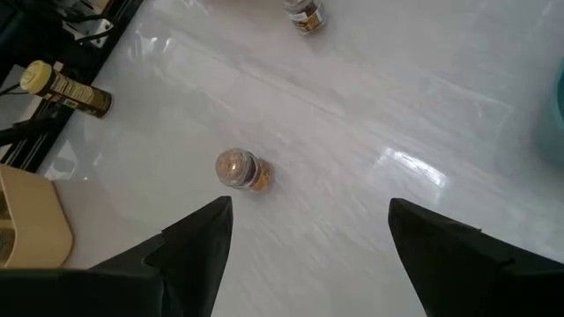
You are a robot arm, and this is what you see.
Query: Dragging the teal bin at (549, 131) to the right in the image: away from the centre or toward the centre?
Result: Away from the centre
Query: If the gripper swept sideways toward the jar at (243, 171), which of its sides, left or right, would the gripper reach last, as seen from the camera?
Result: Left
